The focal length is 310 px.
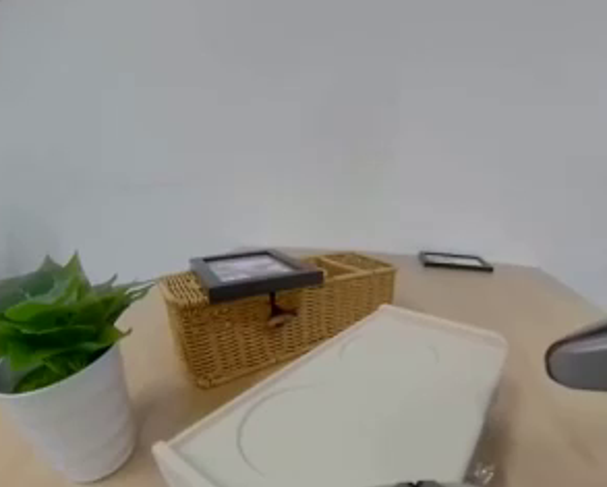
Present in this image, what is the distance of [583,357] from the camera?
4.06 inches

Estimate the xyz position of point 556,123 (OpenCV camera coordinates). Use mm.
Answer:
(711, -419, 757)

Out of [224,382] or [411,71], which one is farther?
[411,71]

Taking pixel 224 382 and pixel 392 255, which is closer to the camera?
pixel 224 382

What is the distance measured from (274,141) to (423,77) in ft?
1.558

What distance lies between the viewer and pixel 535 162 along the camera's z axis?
0.795 metres

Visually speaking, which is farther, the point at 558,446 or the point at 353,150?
the point at 353,150

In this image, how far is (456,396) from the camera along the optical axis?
0.170 metres

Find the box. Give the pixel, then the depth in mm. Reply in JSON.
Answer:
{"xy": [347, 409], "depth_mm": 171}

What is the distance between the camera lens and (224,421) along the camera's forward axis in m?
0.168

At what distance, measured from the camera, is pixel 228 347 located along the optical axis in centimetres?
32.6

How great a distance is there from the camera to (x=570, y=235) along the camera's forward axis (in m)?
0.783

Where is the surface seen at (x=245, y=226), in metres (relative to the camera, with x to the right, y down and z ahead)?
(-0.191, -0.056, 1.099)

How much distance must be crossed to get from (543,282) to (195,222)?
1122 millimetres

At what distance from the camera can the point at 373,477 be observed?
0.386 feet

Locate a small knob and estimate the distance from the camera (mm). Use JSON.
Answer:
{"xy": [479, 473], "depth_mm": 165}

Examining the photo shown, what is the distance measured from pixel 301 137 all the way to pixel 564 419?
967mm

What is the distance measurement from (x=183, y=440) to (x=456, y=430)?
0.511 ft

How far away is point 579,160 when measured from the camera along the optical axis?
745 millimetres
